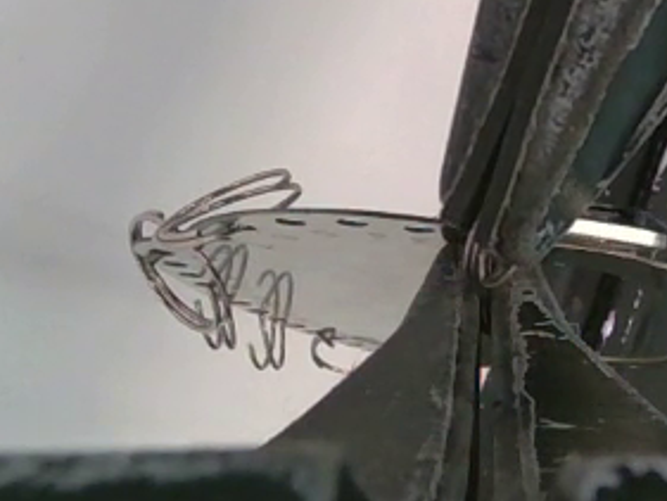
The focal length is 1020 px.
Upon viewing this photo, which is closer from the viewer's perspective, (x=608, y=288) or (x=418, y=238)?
(x=418, y=238)

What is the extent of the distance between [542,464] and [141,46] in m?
0.397

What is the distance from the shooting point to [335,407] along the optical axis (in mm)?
91

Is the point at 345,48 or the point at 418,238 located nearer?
the point at 418,238

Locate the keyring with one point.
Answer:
(276, 326)

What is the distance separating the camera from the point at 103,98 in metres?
0.440

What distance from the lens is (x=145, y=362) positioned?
16.19 inches

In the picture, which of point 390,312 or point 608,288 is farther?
point 608,288

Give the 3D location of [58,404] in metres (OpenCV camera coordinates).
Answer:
(-0.100, 0.056, 0.409)

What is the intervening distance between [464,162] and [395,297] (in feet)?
0.158

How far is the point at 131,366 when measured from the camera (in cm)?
41.1

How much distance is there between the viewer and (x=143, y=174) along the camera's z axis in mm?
431

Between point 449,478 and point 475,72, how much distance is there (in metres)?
0.044

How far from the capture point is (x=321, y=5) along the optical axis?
1.463 feet

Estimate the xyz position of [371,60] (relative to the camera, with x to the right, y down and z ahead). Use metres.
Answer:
(0.017, -0.082, 0.438)

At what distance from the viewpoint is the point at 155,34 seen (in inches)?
17.59

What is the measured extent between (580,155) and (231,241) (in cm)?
6.9

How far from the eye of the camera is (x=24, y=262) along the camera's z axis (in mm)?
424
